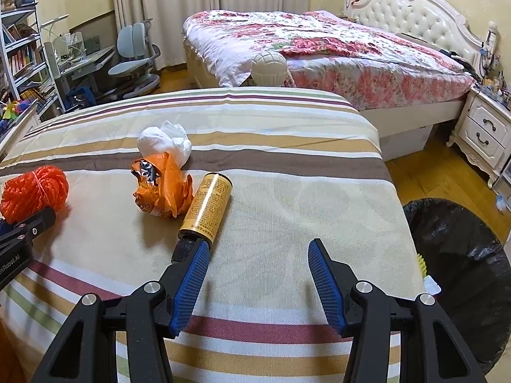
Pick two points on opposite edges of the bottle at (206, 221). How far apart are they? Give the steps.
Actual size ≈ 2.3 cm
Edges: (186, 213), (219, 227)
Apparent size = √((219 - 186)² + (227 - 213)²) = 36 px
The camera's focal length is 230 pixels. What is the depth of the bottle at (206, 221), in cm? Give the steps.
Distance from the camera = focal length · actual size / apparent size = 230 · 2.3 / 36 = 14.7 cm
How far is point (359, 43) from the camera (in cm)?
71.7
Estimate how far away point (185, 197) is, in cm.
15.0
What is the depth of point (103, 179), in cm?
19.5
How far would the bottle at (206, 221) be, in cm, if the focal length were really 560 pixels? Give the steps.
Distance from the camera = focal length · actual size / apparent size = 560 · 2.3 / 36 = 35.8 cm
